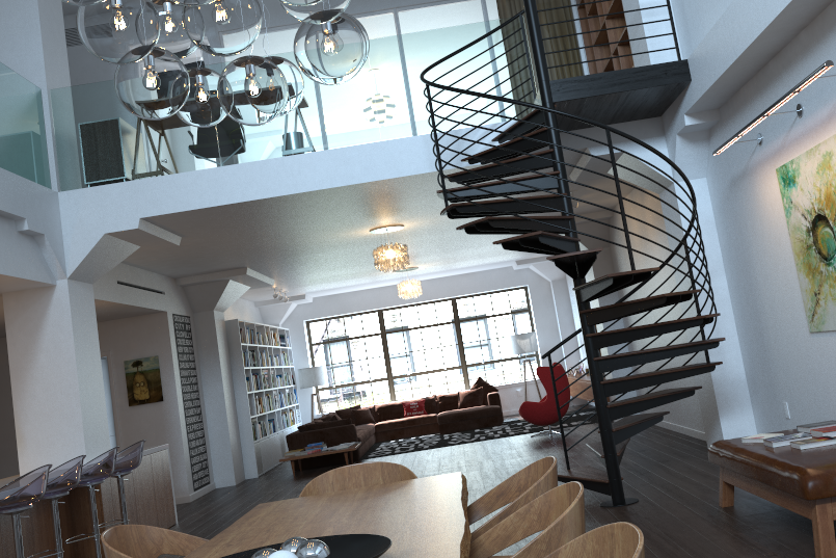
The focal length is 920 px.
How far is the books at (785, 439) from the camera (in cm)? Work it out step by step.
Endpoints: (764, 443), (811, 436)
Real size ≈ 29.3 cm
Size in pixels = √((811 − 764)² + (443 − 436)²) = 48 px
Distance from the camera = focal length × real size / size in pixels = 920 × 29.3 / 48 = 561.6 cm
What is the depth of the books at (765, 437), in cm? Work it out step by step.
Endpoints: (741, 440), (782, 433)
Real size ≈ 26.9 cm
Size in pixels = √((782 − 741)² + (440 − 433)²) = 42 px
Distance from the camera = focal length × real size / size in pixels = 920 × 26.9 / 42 = 589.2 cm
